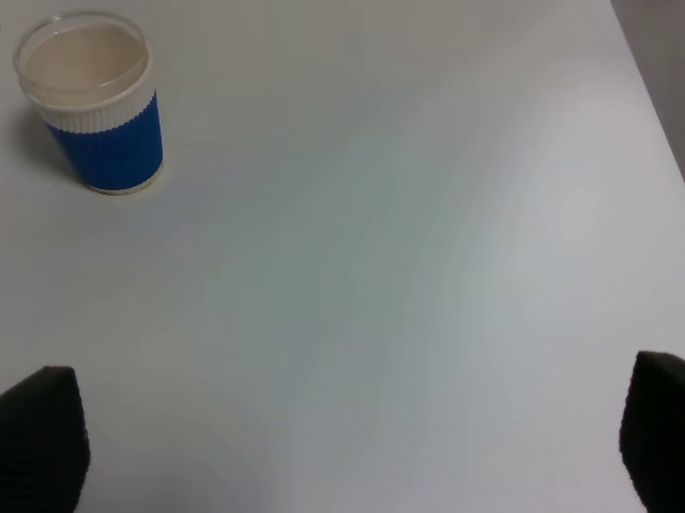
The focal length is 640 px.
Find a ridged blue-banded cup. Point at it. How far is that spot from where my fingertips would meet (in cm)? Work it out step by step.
Where the fingertips would meet: at (365, 425), depth ≈ 12.0 cm
Ridged blue-banded cup: at (81, 61), depth ≈ 38.4 cm
Ahead = object depth − fingertip depth = 38.4 − 12.0 = 26.4 cm
Right of the fingertips ≈ -15.7 cm
Down from the fingertips ≈ -14.8 cm
Distance = √(ahead² + right² + down²) = √(26.4² + (-15.7)² + (-14.8)²) = 34.1 cm
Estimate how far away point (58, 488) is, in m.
0.108
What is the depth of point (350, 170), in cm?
45.7
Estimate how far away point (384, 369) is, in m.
0.366
